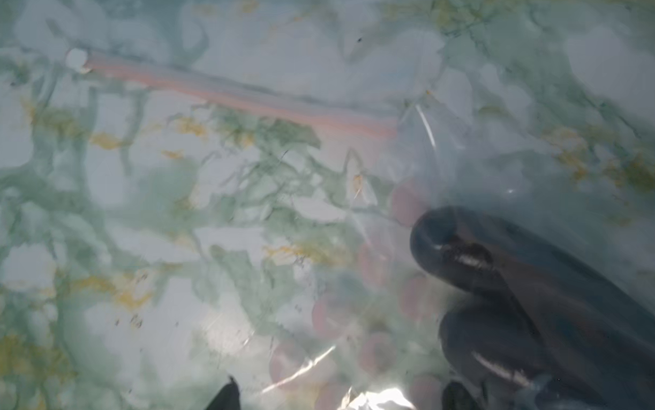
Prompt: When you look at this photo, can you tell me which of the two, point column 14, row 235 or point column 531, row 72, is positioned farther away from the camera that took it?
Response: point column 14, row 235

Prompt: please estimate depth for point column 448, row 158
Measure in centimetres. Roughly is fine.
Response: 23 centimetres

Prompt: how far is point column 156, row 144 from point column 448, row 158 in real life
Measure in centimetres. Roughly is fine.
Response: 21 centimetres

